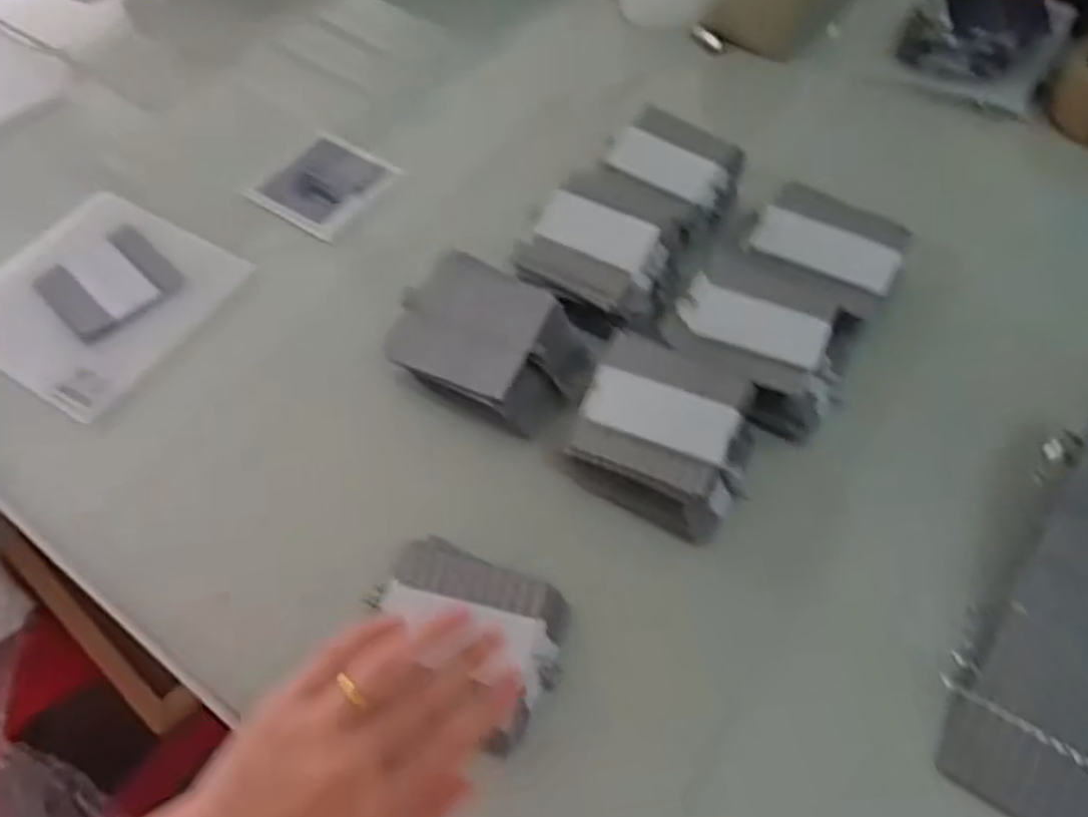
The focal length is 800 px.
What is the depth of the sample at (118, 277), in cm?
57.1
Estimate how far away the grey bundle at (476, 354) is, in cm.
50.4
